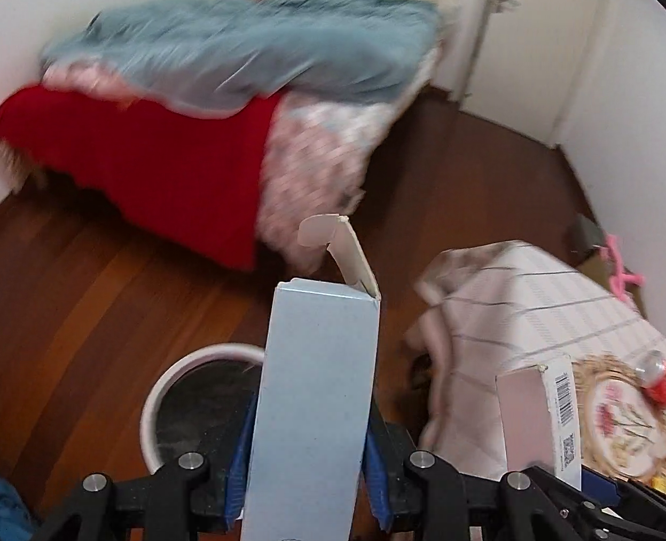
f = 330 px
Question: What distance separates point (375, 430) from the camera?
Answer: 3.5in

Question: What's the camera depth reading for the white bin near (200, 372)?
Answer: 17.8in

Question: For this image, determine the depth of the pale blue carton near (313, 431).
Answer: 3.4in

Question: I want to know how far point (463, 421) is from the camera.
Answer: 14.0in

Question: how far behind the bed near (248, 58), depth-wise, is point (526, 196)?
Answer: 39.7in

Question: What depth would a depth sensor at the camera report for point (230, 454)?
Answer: 3.0in

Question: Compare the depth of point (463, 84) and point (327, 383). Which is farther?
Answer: point (463, 84)

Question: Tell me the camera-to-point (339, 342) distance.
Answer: 3.8in

